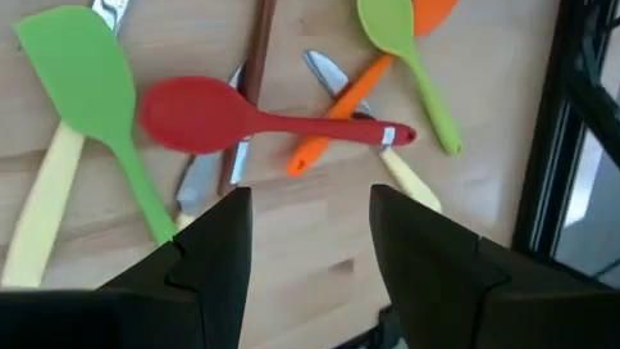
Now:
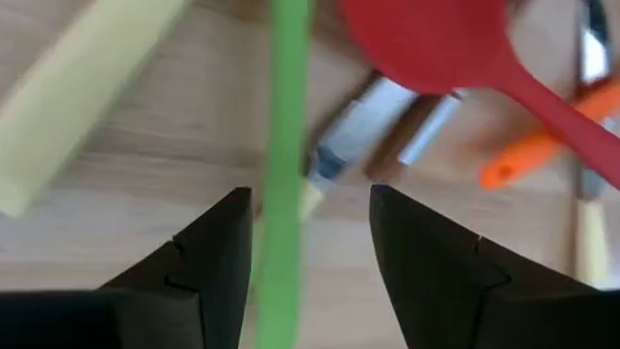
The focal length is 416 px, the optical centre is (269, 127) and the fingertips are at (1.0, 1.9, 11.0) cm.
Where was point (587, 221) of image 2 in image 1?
[391, 164]
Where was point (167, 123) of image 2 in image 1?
[92, 216]
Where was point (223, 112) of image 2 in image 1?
[118, 200]
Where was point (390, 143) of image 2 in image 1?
[223, 175]
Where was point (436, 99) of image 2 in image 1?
[235, 146]
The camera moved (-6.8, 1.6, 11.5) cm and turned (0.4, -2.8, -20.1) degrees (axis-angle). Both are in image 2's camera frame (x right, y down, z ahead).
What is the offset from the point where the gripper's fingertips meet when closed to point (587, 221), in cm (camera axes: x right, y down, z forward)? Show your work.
Same point in image 1: (391, 164)
Lens distortion: small
Corrected for the turn = (391, 164) rotated by (-0.4, 2.8, 20.1) degrees = (392, 211)
Shift in x = 392 − 587 = -195 px
Pixels from centre = 392 − 269 = 123 px
Depth = (focal length × move right − pixels from centre × move ahead) / shift = (416 × (-6.8) − 123 × 11.5) / (-195) = (-2828.8 − 1414.5) / (-195) = -4243.3 / (-195) = 21.8 cm
Right of the camera ≈ 16.9 cm
Down from the camera ≈ 5.0 cm
From the fingertips = (right, down, depth) − fingertips = (16.9, 5.0, 21.8) − (1.0, 1.9, 11.0) = (15.9, 3.1, 10.8) cm
Between the fingers? no
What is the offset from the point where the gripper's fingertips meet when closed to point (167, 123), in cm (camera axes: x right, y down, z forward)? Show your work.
Same point in image 1: (92, 216)
Lens distortion: small
Corrected for the turn = (92, 216) rotated by (-0.4, 2.8, 20.1) degrees = (95, 156)
Shift in x = 95 − 167 = -72 px
Pixels from centre = 95 − 269 = -174 px
Depth = (focal length × move right − pixels from centre × move ahead) / shift = (416 × (-6.8) − (-174) × 11.5) / (-72) = (-2828.8 − (-2001)) / (-72) = -827.8 / (-72) = 11.5 cm
Right of the camera = (x − centre x) × depth / focal length = (167 − 269) × 11.5 / 416 = -2.8 cm
Down from the camera = (y − centre y) × depth / focal length = (123 − 127) × 11.5 / 416 = -0.1 cm
From the fingertips = (right, down, depth) − fingertips = (-2.8, -0.1, 11.5) − (1.0, 1.9, 11.0) = (-3.8, -2.0, 0.5) cm
Between the fingers? maybe
